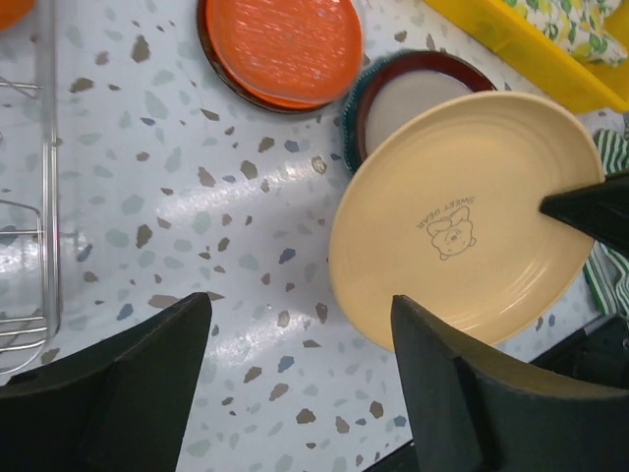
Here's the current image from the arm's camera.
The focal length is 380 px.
### teleop check: sideways distance from claw to the rack at (25, 333)?
left 0.220 m

### How far must the fingertips go to be at the orange plate at (271, 48)?
approximately 0.293 m

### Is the rack at (25, 333) beyond where the jaws end up after a 0.1 m advance along their pointing direction?
no

